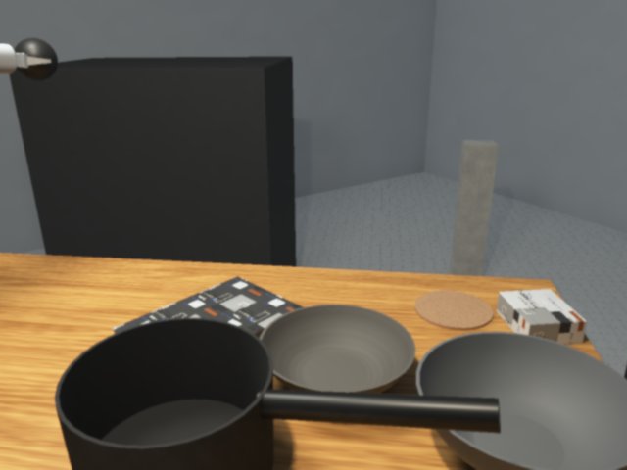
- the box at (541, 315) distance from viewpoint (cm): 64.2
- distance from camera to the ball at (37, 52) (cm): 71.1
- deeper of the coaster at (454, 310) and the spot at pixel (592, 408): coaster at (454, 310)
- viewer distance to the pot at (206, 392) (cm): 53.5
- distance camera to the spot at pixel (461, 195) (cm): 261.1
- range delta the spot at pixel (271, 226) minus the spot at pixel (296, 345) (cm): 130.0
